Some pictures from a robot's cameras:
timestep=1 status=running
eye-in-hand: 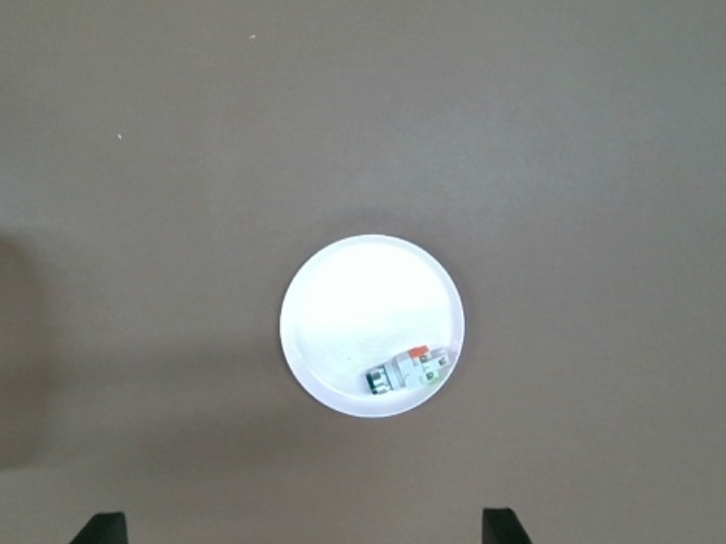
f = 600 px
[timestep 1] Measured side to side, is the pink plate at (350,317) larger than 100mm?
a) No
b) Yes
b) Yes
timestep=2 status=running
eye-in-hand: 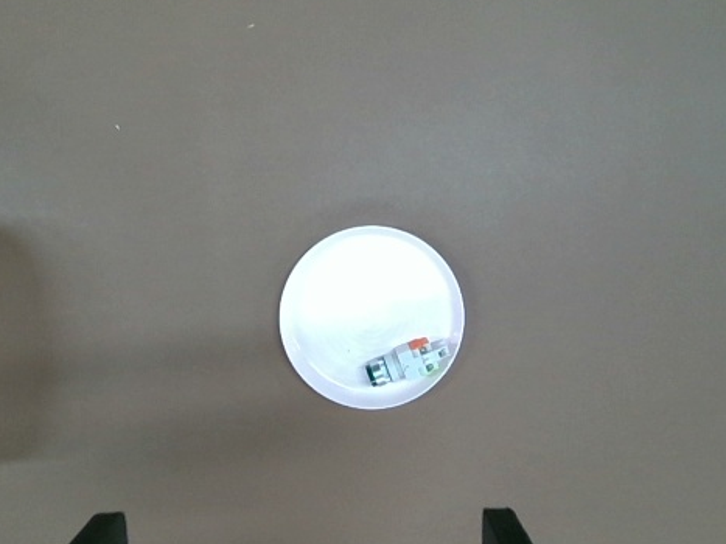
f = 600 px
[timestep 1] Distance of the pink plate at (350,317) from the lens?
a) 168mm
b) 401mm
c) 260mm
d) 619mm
d) 619mm
